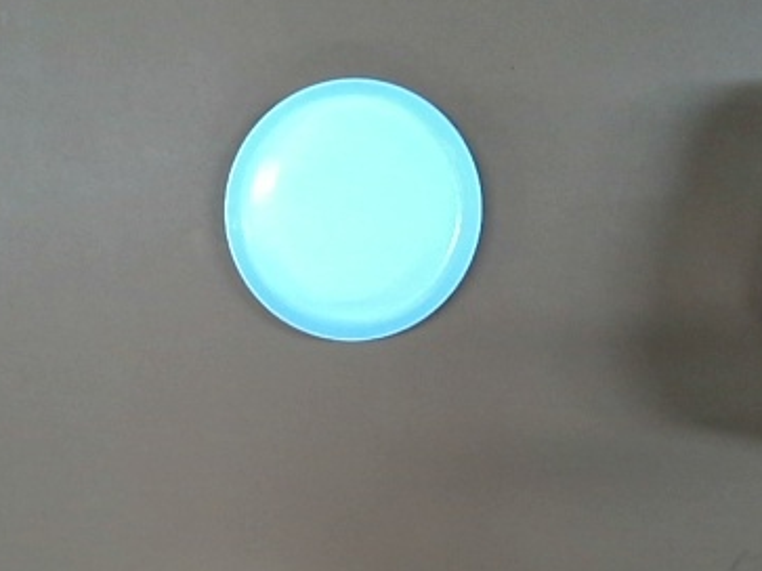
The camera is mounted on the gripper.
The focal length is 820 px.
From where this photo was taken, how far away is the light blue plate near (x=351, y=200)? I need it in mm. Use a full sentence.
The light blue plate near (x=351, y=200) is at a depth of 596mm.
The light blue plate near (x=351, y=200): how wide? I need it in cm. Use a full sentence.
Width-wise, the light blue plate near (x=351, y=200) comes in at 18.6cm.
